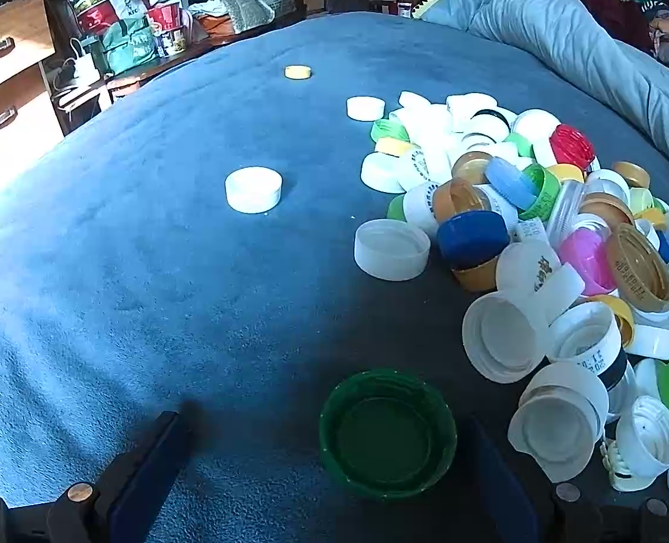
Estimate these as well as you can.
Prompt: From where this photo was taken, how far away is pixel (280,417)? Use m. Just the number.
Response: 0.107

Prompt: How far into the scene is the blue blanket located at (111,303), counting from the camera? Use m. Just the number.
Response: 0.141

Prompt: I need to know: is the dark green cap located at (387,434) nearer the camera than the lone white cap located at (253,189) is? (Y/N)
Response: Y

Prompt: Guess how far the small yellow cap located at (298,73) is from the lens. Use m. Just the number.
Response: 0.380

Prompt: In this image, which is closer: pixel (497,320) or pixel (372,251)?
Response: pixel (497,320)

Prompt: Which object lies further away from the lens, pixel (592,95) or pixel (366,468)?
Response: pixel (592,95)

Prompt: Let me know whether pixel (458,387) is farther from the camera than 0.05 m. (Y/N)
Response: Y

